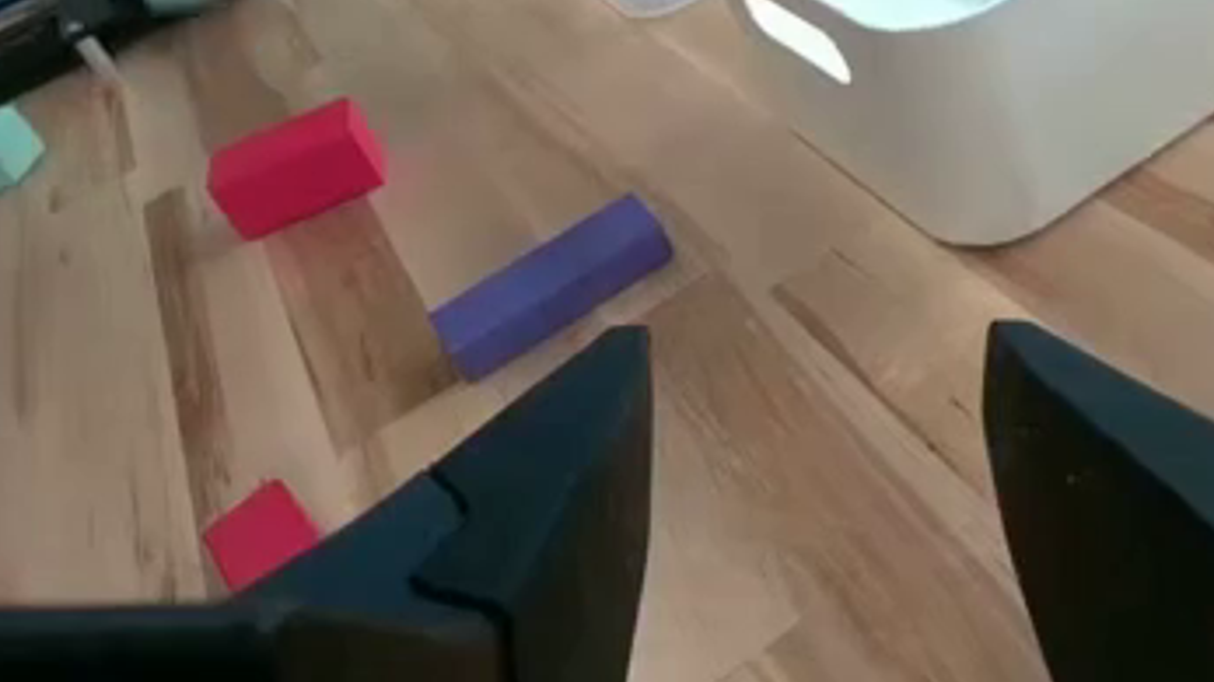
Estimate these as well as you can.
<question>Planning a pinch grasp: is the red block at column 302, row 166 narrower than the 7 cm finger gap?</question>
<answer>Yes</answer>
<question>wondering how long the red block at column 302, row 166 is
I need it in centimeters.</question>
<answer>Somewhere around 6.4 cm.</answer>
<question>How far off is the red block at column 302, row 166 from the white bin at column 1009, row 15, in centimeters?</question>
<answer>Estimated: 29.0 cm.</answer>
